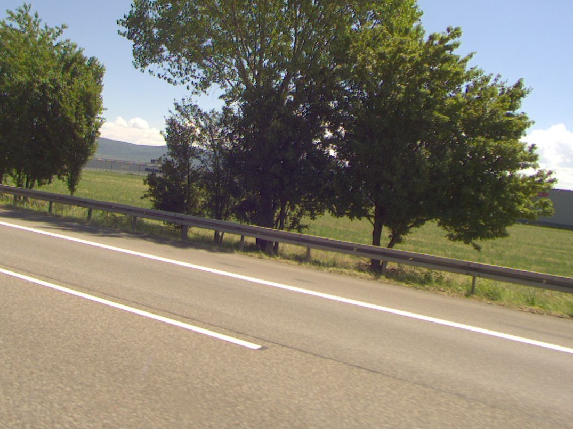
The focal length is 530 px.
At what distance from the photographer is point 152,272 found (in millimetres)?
8885

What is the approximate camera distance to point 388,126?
17.0m

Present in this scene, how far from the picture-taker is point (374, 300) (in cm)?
962

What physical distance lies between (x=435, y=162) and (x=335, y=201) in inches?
129

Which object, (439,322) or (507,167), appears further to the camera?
(507,167)

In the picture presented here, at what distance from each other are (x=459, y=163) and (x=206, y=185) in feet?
29.6

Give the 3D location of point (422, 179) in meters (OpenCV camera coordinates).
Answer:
(4.16, -1.08, 16.90)

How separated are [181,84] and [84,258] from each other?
1219 centimetres

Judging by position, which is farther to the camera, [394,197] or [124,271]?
[394,197]

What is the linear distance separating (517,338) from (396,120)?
32.4 feet

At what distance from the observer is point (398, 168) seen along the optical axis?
16.9 meters

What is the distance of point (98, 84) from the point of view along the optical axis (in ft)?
92.1

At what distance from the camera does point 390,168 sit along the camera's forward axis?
17680mm

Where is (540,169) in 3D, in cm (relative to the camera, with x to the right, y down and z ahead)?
(775, -137, 1719)

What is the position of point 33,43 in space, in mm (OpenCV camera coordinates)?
(-13681, -8903, 26851)

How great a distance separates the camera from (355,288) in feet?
34.9

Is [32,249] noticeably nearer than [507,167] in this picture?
Yes

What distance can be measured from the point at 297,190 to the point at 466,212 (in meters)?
5.84

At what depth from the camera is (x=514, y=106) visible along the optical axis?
17.8 m

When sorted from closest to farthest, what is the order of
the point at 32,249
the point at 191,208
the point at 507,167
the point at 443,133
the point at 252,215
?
the point at 32,249 → the point at 507,167 → the point at 252,215 → the point at 443,133 → the point at 191,208

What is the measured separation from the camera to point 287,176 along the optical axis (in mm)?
18060

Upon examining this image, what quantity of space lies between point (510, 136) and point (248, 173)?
28.4 ft

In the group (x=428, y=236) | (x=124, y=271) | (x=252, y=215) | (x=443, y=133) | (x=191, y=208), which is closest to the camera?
(x=124, y=271)
